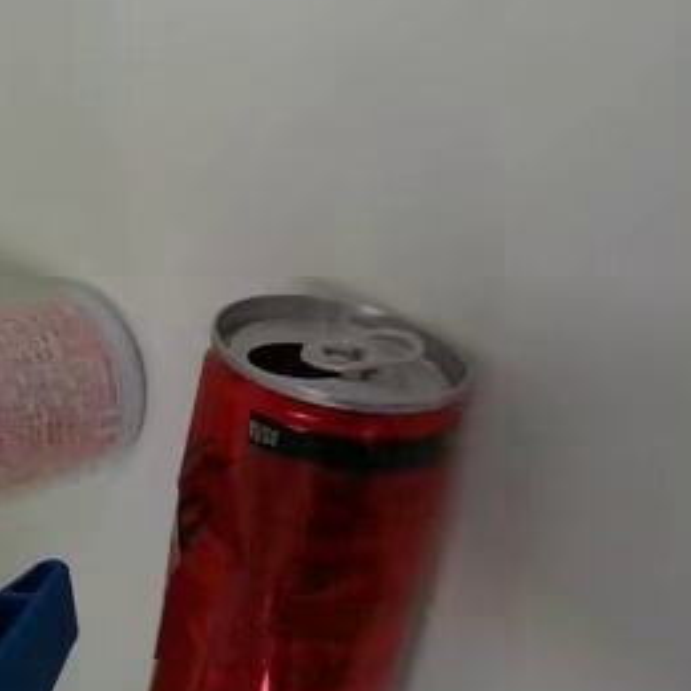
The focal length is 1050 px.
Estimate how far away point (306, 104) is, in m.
0.242
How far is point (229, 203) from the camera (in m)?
0.259
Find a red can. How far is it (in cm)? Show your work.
Location: (314, 485)
Opposite edges: (175, 543), (420, 592)
Span in pixels = √((420 - 175)² + (592 - 543)²) = 250 px
Physical span ≈ 4.8 cm
Depth = focal length · physical span / span in pixels = 1050 · 4.8 / 250 = 20.2 cm
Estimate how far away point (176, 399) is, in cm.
27.7
